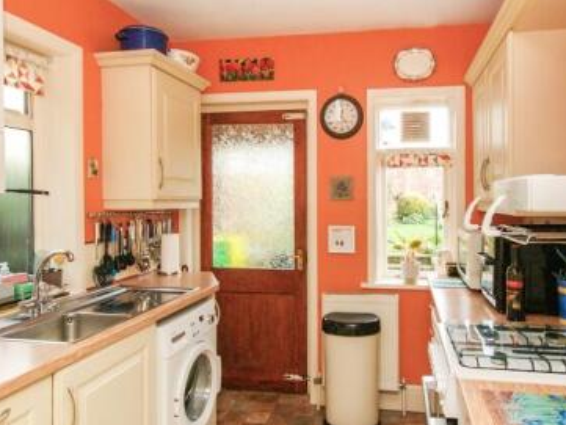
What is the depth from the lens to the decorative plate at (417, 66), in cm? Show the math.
Opposite edges: (392, 64), (436, 64)
Physical size parallel to the image plane ≈ 27.5 cm
Apparent size = 436 − 392 = 44 px
Focal length ≈ 430 px
Depth = focal length × physical size / apparent size = 430 × 27.5 / 44 = 268.8 cm
